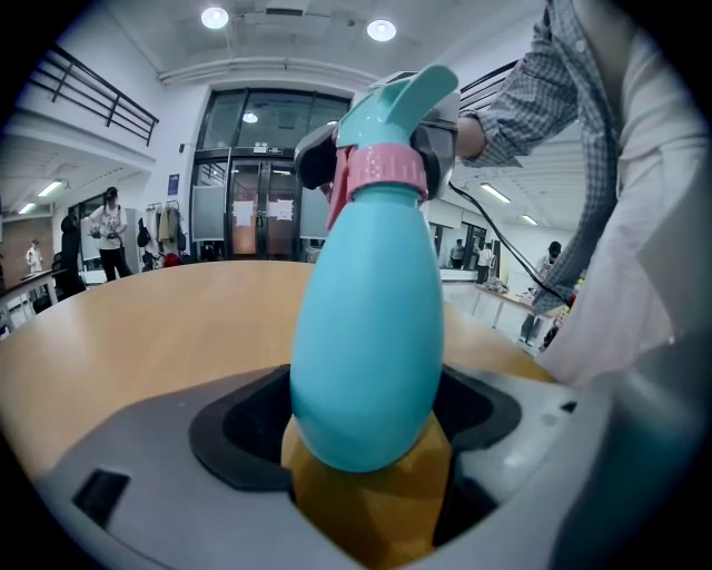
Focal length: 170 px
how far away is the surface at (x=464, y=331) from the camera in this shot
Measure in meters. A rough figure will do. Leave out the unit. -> 0.24
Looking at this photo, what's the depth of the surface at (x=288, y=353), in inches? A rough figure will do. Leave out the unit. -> 6
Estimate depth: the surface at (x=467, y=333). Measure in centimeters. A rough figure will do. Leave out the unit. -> 23
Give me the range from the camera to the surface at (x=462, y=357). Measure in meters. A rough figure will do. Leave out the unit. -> 0.17
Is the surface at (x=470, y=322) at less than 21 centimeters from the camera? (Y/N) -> N
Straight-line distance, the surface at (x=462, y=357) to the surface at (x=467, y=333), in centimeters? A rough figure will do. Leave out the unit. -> 7
